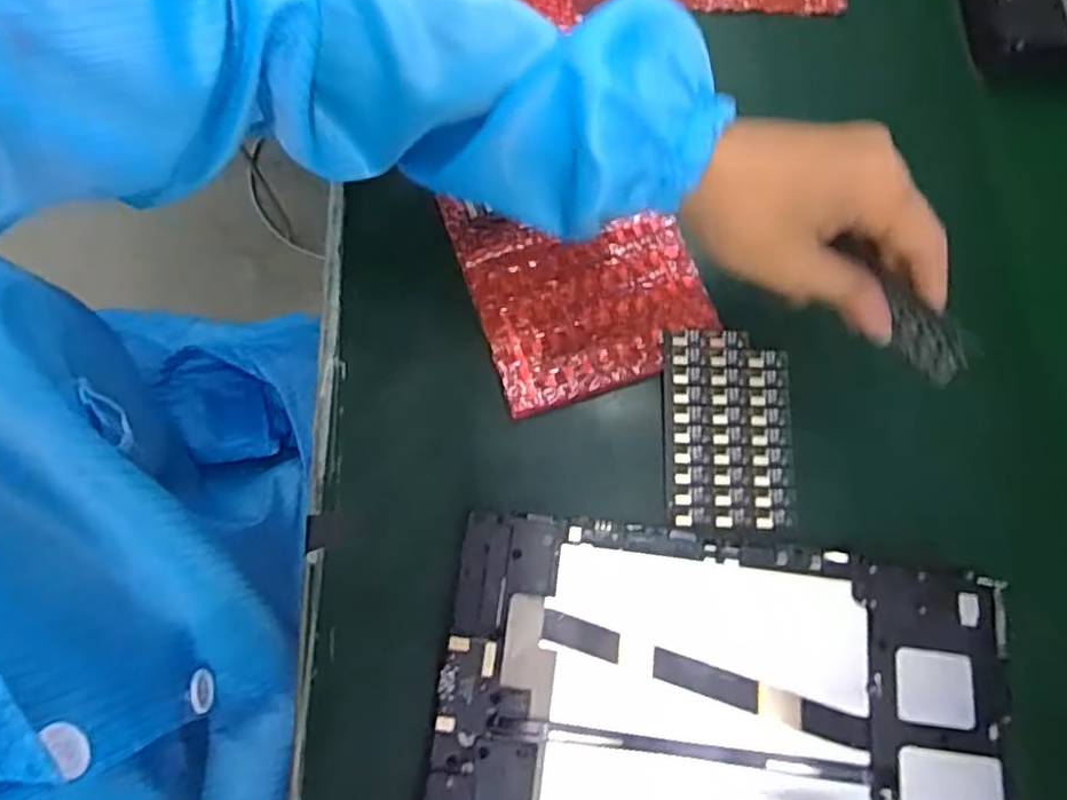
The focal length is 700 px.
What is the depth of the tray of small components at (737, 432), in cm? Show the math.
Opposite edges: (727, 330), (734, 535)
Actual span: about 10.4 cm
Span in pixels = sqrt((734 - 727)^2 + (535 - 330)^2) = 205 px
Distance from the camera = focal length * actual span / span in pixels = 700 * 10.4 / 205 = 35.5 cm
